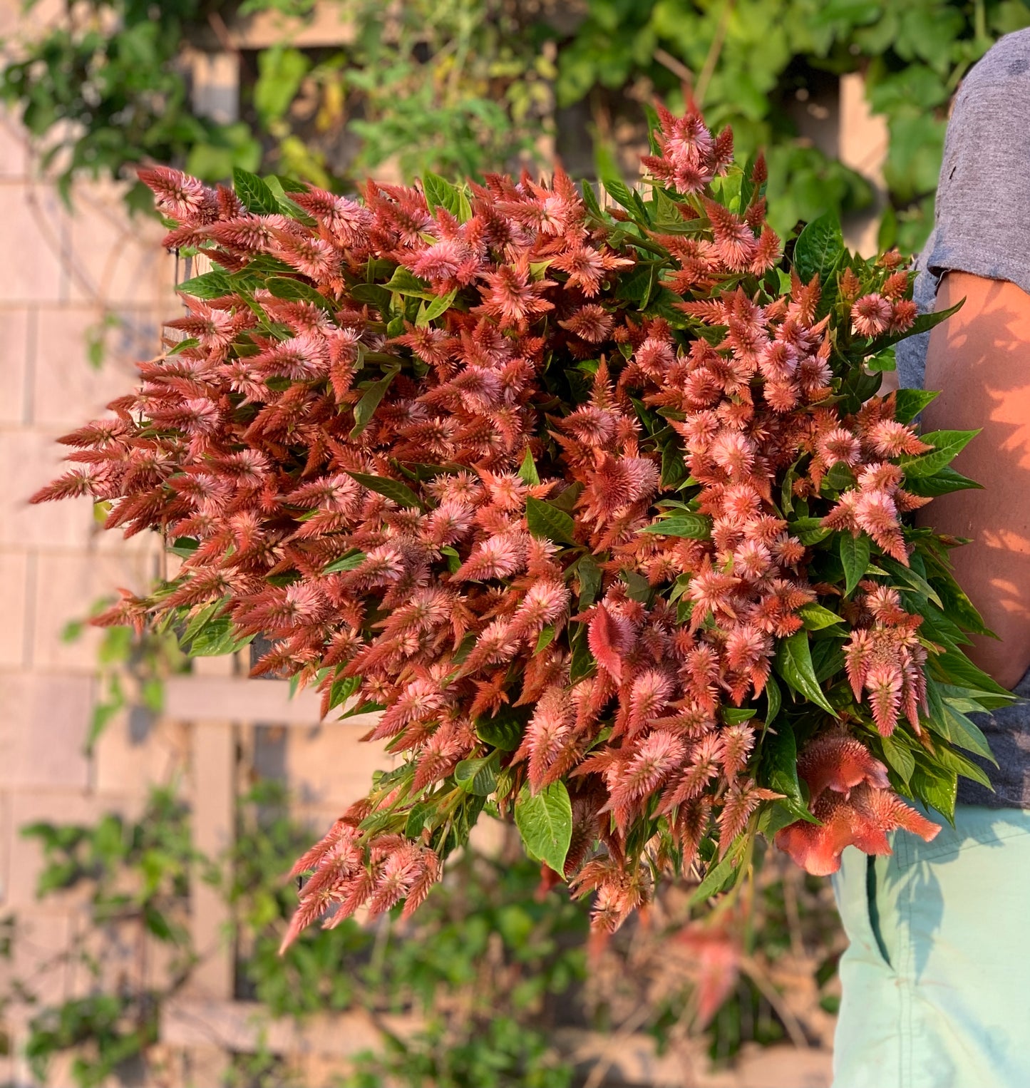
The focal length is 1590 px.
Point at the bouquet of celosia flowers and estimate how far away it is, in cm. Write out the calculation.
Position in the image: (558, 516)
Edges: (173, 326), (982, 738)
Size in the image = sqrt((982 - 173)**2 + (738 - 326)**2) = 908 px
True size ~ 52.9 cm
Depth = focal length * true size / size in the image = 1590 * 52.9 / 908 = 92.6 cm
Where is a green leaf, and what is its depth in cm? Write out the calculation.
Position in the image: (546, 823)
Edges: (541, 790), (556, 872)
Size in the image = sqrt((556 - 541)**2 + (872 - 790)**2) = 83 px
True size ~ 4.8 cm
Depth = focal length * true size / size in the image = 1590 * 4.8 / 83 = 92.0 cm
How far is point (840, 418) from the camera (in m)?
0.917
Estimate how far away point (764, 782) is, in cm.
93.6
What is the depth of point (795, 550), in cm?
89.8
